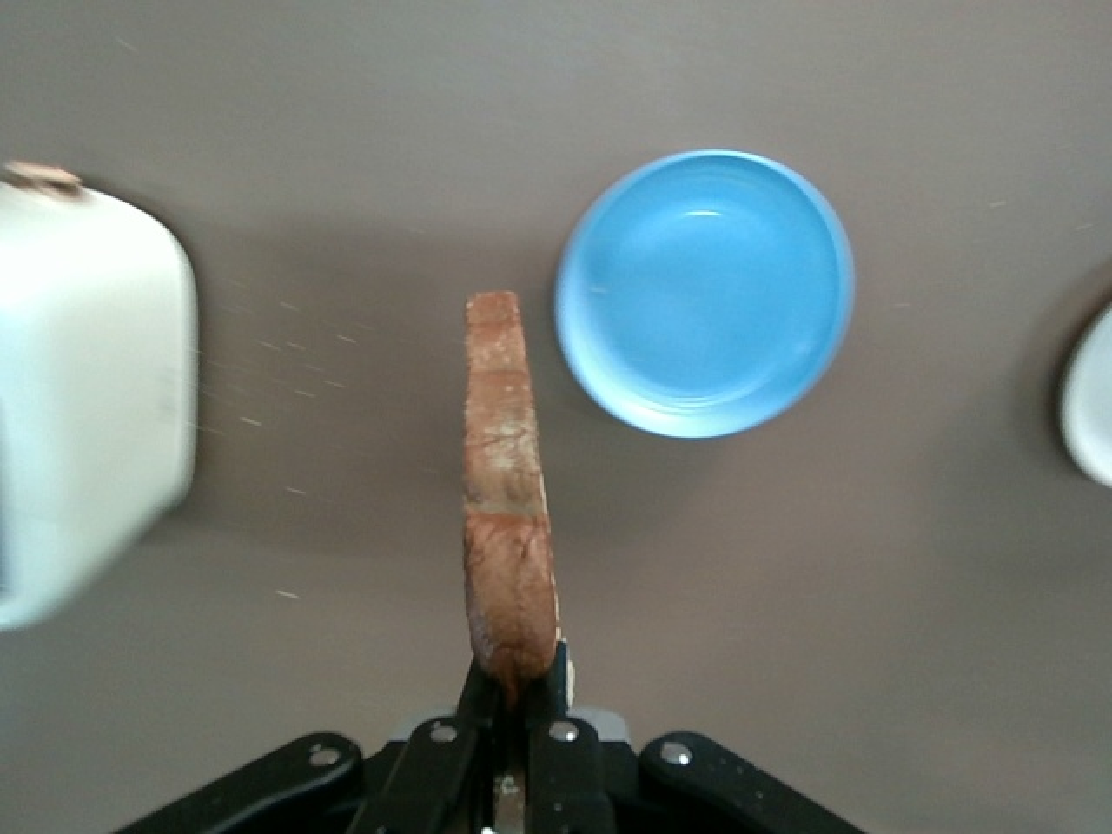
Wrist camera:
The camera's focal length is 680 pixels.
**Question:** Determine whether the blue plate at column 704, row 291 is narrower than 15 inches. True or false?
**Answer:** true

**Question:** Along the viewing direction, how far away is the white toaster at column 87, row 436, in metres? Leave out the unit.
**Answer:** 0.357

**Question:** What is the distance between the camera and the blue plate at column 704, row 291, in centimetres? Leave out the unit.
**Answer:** 47.2

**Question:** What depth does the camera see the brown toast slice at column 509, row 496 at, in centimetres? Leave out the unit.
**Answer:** 14.1

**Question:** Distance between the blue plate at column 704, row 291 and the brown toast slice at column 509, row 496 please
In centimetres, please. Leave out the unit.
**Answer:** 36.6

